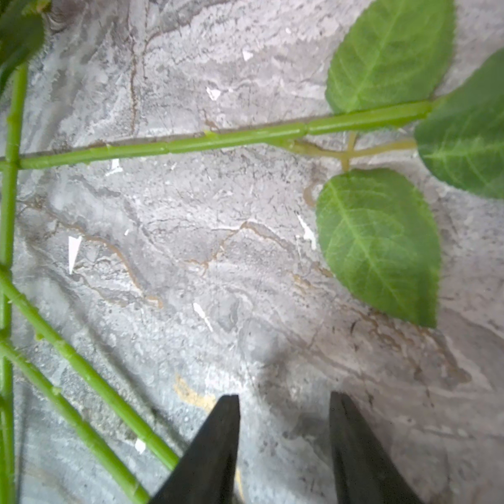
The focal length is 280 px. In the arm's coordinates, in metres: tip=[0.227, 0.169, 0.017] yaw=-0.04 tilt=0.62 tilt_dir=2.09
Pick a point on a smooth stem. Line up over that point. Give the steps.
Smooth stem: pixel (124, 478)
Spot straight below the gripper: (298, 396)
Error right in the picture: about -0.070 m
Error up in the picture: about -0.036 m
Picture right, in the arm's axes = (cos(yaw), sin(yaw)) = (cos(-0.04), sin(-0.04)) = (0.999, -0.040)
Picture up, in the arm's axes = (-sin(yaw), cos(yaw)) = (0.040, 0.999)
Move = error right * picture right + error up * picture up = -0.070 * (0.999, -0.040) + (-0.036) * (0.040, 0.999) = (-0.071, -0.033) m
Target = tip + move = (0.227, 0.169) + (-0.071, -0.033) = (0.156, 0.136) m
Length of the move = sqrt((-0.071)^2 + (-0.033)^2) = 0.078 m
Lined up before the move (within 0.02 m)? 0.078 >= 0.02, so no
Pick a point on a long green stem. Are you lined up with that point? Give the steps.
Long green stem: pixel (7, 373)
Spot straight below the gripper: (298, 396)
Error right in the picture: about -0.159 m
Error up in the picture: about -0.009 m (measured parallel to the ground, though from here the point appears above the landing spot)
Picture right, in the arm's axes = (cos(yaw), sin(yaw)) = (cos(-0.04), sin(-0.04)) = (0.999, -0.040)
Picture up, in the arm's axes = (-sin(yaw), cos(yaw)) = (0.040, 0.999)
Move = error right * picture right + error up * picture up = -0.159 * (0.999, -0.040) + (-0.009) * (0.040, 0.999) = (-0.159, -0.003) m
Target = tip + move = (0.227, 0.169) + (-0.159, -0.003) = (0.068, 0.166) m
Length of the move = sqrt((-0.159)^2 + (-0.003)^2) = 0.159 m
Lined up (within 0.02 m)? 0.159 >= 0.02, so no
